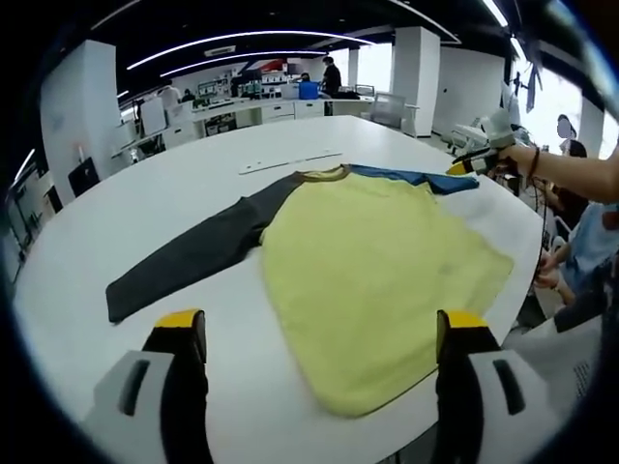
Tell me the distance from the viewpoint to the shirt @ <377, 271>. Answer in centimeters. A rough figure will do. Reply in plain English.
Roughly 24 cm from the viewpoint.
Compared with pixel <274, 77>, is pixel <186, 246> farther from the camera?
no
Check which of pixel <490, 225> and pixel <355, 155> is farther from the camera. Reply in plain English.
Pixel <355, 155> is the more distant one.
